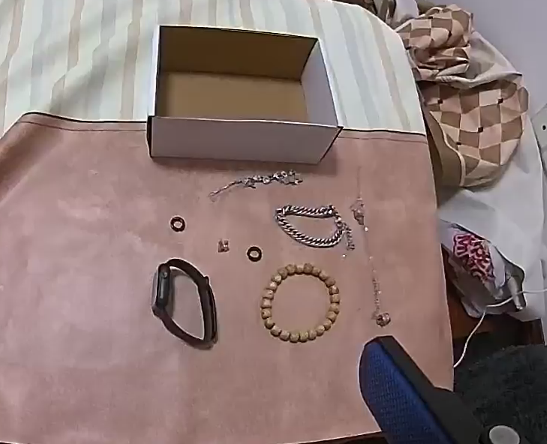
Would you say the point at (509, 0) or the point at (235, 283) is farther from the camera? The point at (509, 0) is the farther one.
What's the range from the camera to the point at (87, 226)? The depth is 15.6 inches.
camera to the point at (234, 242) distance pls Maybe 16.9 inches.
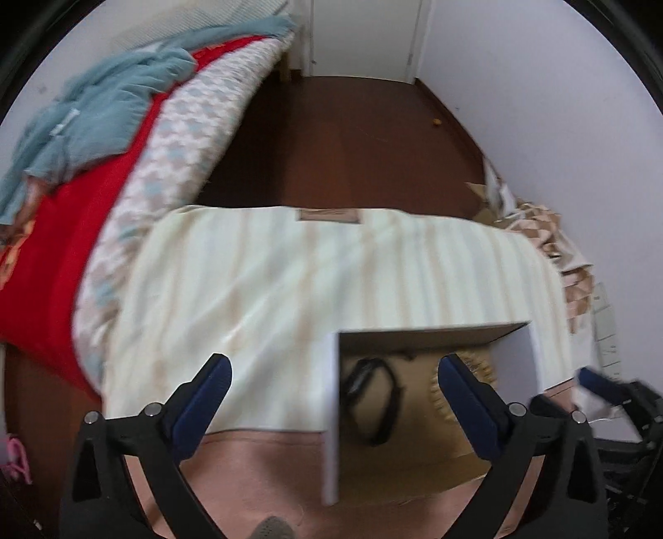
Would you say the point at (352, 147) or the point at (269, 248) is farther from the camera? The point at (352, 147) is the farther one.
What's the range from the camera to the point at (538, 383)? The depth is 5.8 inches.
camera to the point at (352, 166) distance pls Maybe 39.4 inches.
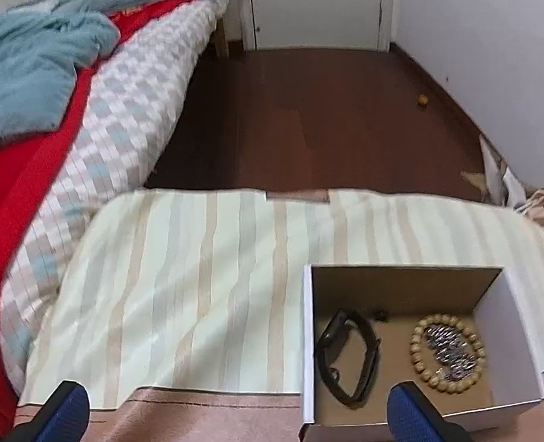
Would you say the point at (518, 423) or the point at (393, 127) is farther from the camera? The point at (393, 127) is the farther one.
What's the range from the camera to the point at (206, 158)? The depth is 49.7 inches.
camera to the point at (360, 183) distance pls Maybe 45.5 inches.
